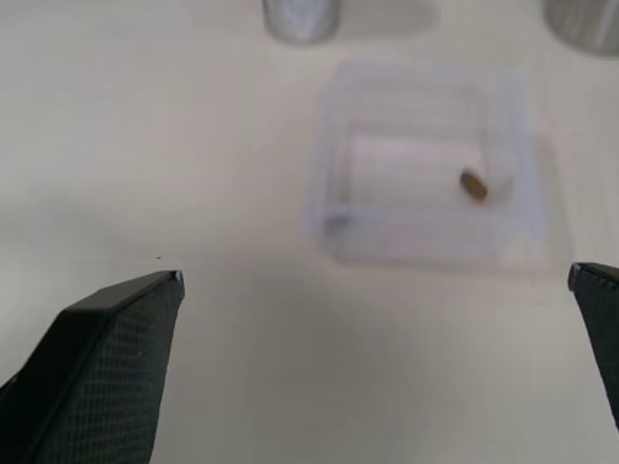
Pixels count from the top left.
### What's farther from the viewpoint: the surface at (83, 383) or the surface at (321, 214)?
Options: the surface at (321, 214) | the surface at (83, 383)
the surface at (321, 214)

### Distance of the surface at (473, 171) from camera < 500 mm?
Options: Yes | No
Yes

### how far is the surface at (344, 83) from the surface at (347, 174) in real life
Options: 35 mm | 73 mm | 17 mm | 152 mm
73 mm

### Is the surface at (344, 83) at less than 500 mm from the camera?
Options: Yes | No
Yes

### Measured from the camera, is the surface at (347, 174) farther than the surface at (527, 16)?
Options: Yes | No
No

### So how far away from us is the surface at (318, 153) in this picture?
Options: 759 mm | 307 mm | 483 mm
307 mm

